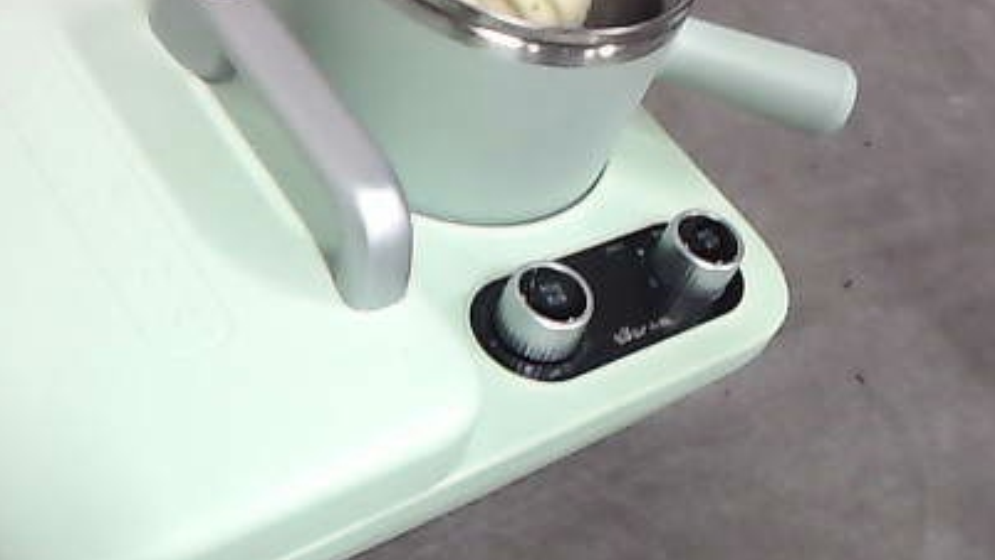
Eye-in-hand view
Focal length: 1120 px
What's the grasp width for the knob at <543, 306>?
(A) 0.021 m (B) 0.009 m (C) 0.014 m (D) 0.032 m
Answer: (D) 0.032 m
